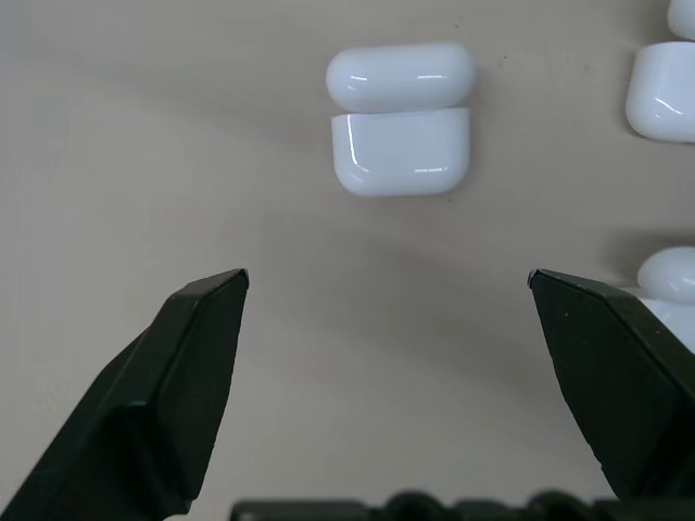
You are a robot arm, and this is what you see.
**Question:** How far is point (646,135) from where the picture was taken?
**Answer:** In camera coordinates, point (646,135) has a depth of 5.7 in.

**Question:** How far is the open white case at (400,121) from where the picture was taken?
**Answer:** In camera coordinates, the open white case at (400,121) has a depth of 5.7 in.

**Question:** How far is point (478,94) from where the picture was taken?
**Answer:** In camera coordinates, point (478,94) has a depth of 6.1 in.

**Question:** How far is point (441,198) from where the picture was taken?
**Answer:** In camera coordinates, point (441,198) has a depth of 6.3 in.

